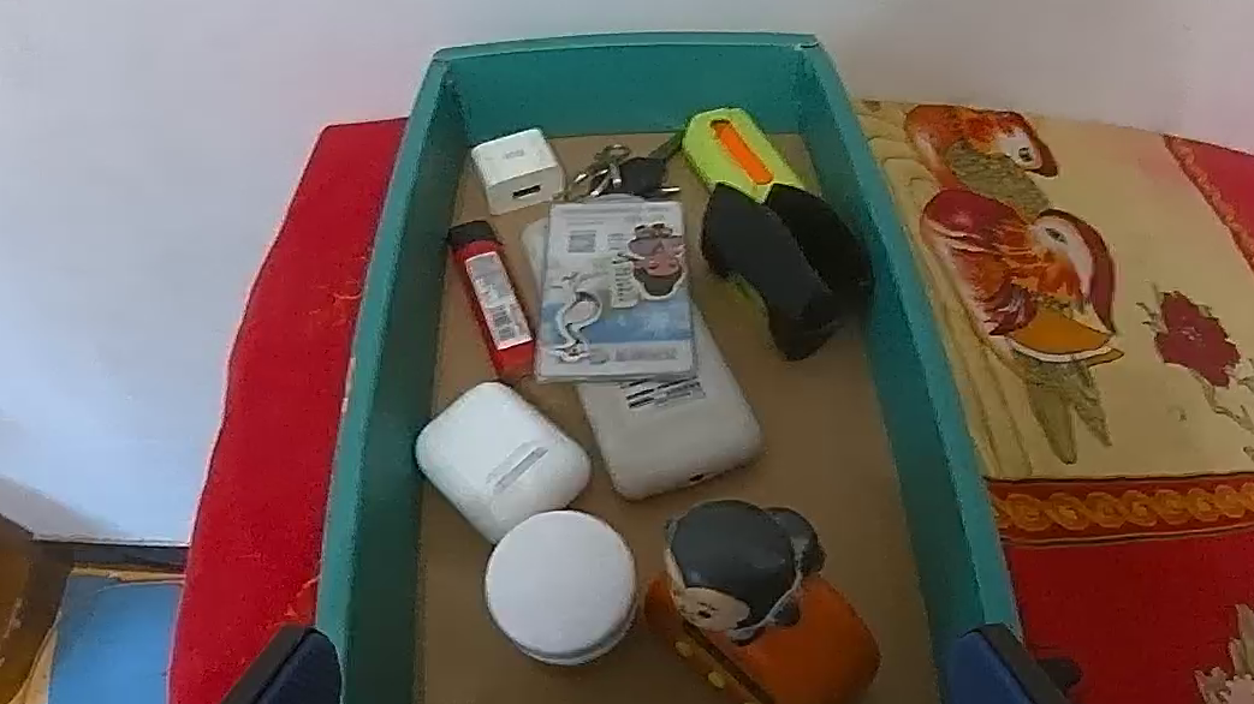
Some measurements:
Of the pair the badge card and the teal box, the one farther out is the badge card.
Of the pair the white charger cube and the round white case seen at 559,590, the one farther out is the white charger cube.
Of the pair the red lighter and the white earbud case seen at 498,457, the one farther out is the red lighter.
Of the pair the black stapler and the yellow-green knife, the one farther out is the yellow-green knife.
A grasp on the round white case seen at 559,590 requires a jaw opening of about 0.04 m.
